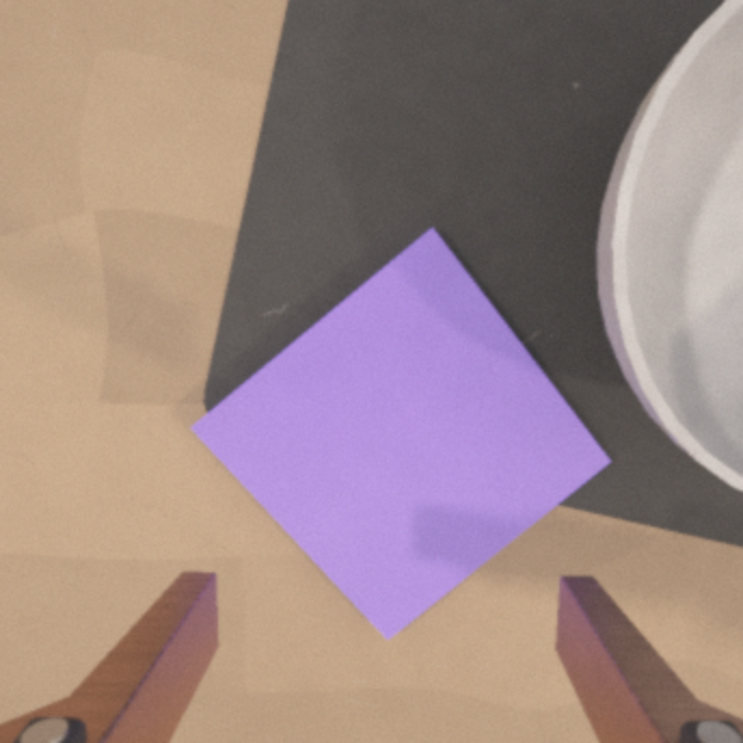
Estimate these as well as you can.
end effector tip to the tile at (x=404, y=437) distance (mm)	68
